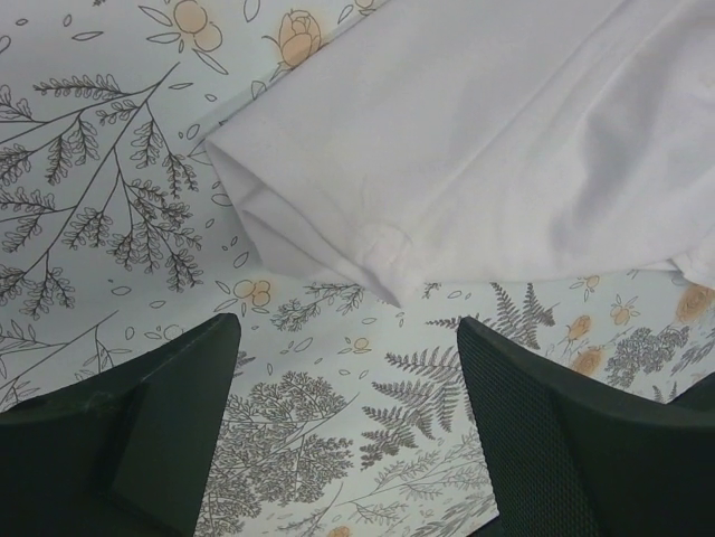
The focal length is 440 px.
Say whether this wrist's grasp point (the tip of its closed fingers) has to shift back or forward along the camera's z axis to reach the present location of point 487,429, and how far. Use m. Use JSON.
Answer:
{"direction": "back", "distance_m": 0.035}

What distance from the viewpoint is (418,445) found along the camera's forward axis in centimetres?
28.9

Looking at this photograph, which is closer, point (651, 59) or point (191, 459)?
point (191, 459)

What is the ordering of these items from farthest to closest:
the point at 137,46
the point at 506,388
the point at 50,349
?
the point at 50,349 > the point at 137,46 > the point at 506,388

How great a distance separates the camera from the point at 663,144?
0.249 m

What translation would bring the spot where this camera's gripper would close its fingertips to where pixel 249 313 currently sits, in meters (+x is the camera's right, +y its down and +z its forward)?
(-0.045, 0.001, 0.055)

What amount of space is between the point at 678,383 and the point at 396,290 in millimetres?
317

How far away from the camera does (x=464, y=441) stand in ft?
0.999

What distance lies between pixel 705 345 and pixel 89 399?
1.488 feet

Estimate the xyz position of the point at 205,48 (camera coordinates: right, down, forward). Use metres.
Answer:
(-0.051, -0.079, 0.153)

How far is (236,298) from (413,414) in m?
0.142

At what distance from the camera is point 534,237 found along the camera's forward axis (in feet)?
0.804

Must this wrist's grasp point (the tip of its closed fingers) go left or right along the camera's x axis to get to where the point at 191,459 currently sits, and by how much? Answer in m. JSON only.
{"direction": "left", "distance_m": 0.037}

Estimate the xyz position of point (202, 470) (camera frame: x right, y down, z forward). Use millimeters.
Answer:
(-39, 52, 115)

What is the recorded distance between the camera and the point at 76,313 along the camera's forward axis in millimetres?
177

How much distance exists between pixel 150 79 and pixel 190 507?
0.136 metres

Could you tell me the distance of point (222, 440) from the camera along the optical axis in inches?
9.10

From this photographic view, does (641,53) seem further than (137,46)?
Yes

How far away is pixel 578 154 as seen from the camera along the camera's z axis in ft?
0.756

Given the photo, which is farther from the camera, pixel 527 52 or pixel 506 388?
pixel 527 52

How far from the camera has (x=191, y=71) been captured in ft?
0.507

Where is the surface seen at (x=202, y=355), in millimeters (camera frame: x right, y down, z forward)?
(-38, 21, 114)

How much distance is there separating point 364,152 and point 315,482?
0.201 m

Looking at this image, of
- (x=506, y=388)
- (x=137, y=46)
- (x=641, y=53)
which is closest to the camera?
(x=506, y=388)

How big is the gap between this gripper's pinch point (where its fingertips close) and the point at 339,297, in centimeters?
6.8

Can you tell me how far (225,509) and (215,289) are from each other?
14.5 centimetres

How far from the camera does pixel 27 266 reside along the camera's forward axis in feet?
0.536
